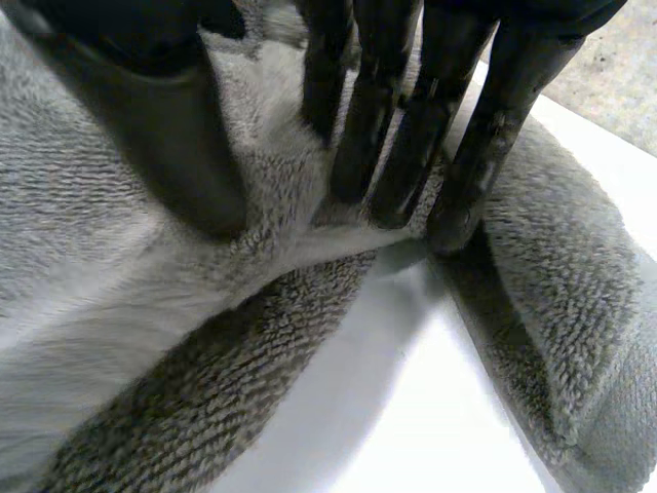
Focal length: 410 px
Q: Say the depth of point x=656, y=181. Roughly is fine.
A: 51 centimeters, roughly.
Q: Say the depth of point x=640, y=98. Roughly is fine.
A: 58 centimeters, roughly.
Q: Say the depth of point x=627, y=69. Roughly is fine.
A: 57 centimeters, roughly.
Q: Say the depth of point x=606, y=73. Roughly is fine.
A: 59 centimeters, roughly.
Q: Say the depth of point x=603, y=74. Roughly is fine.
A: 59 centimeters, roughly.
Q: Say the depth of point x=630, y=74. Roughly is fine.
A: 57 centimeters, roughly.
